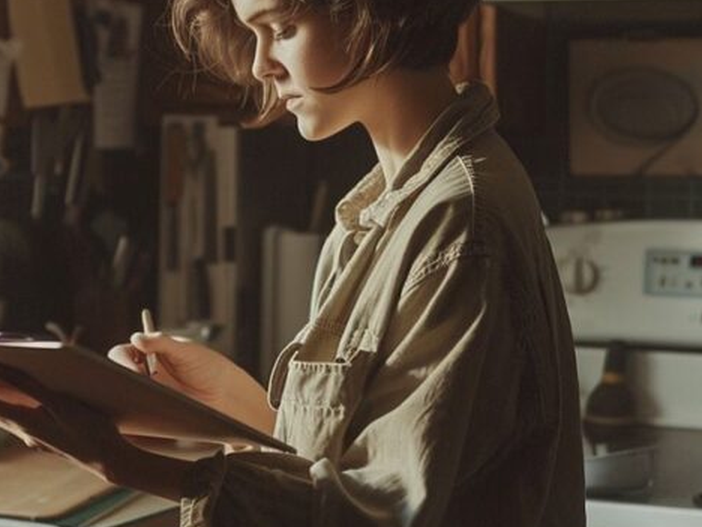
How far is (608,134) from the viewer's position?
11.1ft

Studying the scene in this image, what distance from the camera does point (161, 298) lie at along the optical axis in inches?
129

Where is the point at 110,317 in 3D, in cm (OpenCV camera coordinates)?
(-42, 10, 315)

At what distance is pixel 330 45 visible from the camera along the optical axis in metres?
1.48

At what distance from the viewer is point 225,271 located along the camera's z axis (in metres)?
3.30

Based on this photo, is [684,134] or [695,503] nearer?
[695,503]

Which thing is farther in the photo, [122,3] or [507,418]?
[122,3]

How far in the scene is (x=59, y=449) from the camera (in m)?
1.39

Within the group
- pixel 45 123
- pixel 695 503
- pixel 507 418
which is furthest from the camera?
pixel 45 123

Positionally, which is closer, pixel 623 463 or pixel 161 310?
pixel 623 463

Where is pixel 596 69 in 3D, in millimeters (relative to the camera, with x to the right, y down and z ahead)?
(455, -361, 3399)

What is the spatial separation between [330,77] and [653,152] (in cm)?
196

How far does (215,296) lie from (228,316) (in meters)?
0.05

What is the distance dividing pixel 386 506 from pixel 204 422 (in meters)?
0.17

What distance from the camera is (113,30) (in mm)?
3227

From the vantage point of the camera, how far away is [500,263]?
1.40 m

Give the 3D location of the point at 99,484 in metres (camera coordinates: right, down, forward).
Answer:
(-0.34, 0.30, 2.45)

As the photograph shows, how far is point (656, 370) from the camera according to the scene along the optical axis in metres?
3.27

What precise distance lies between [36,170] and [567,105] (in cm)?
100

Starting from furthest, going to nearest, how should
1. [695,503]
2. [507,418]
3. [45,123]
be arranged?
[45,123]
[695,503]
[507,418]

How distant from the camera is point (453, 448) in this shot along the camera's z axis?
52.4 inches

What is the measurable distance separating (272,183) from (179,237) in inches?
9.4

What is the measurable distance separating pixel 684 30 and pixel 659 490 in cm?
98
